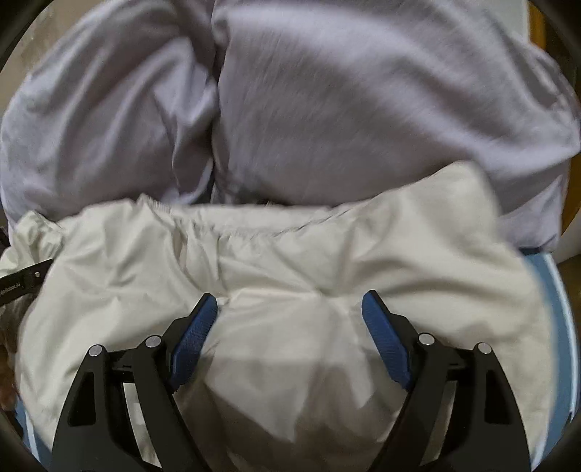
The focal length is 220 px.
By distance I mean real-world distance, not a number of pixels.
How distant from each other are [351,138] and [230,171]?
13.5 centimetres

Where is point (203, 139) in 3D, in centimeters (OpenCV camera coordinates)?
(-8.8, -10.1, 20.0)

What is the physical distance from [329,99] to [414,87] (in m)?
0.064

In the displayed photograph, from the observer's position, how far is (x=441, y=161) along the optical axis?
138 mm

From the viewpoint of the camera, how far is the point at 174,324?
8.2 cm

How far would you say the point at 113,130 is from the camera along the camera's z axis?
16.6cm

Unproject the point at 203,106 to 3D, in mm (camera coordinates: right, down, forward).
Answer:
(-84, -129, 180)

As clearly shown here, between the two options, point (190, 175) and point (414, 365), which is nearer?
point (414, 365)

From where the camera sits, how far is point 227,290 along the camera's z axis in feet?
0.432

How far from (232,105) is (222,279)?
146 millimetres

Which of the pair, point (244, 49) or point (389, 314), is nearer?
point (389, 314)

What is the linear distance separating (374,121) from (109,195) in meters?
0.291

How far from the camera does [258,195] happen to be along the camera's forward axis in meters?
0.233

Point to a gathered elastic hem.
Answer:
(225,232)

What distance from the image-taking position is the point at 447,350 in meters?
0.061

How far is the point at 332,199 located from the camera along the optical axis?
194 millimetres

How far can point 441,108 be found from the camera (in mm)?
117

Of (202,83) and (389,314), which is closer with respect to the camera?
(389,314)
